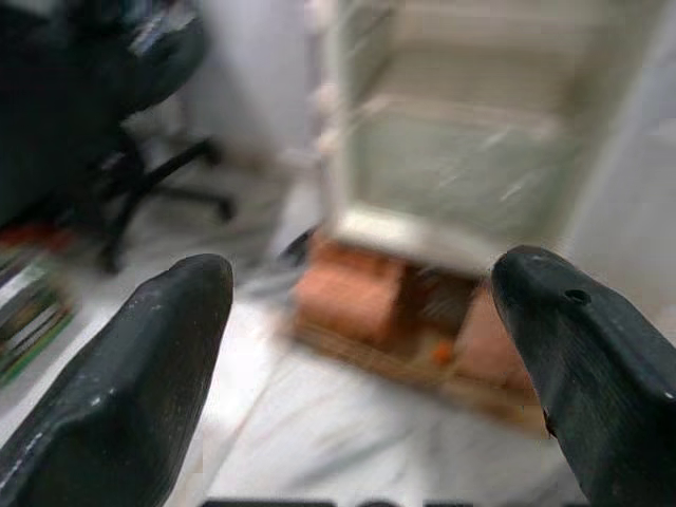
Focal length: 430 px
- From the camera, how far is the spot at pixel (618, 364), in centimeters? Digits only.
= 6.0
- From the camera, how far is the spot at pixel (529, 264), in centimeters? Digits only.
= 8.7
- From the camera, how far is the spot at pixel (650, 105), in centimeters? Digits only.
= 38.7
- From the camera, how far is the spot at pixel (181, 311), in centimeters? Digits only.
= 7.1
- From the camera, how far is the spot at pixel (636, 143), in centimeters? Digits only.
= 41.4
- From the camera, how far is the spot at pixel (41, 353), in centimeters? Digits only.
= 95.9
